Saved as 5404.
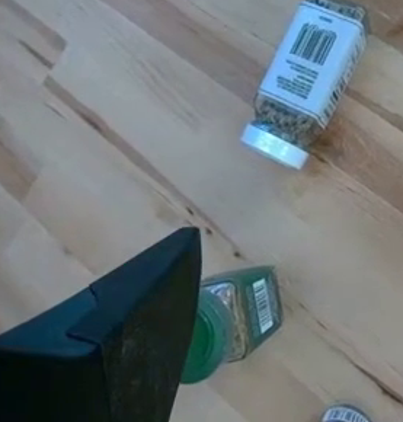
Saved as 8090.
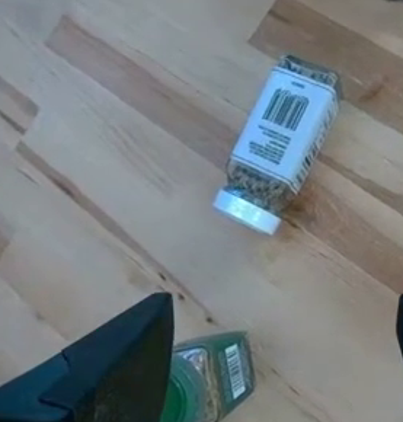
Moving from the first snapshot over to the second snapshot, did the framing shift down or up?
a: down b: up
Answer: b
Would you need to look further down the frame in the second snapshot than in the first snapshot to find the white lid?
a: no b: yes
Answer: b
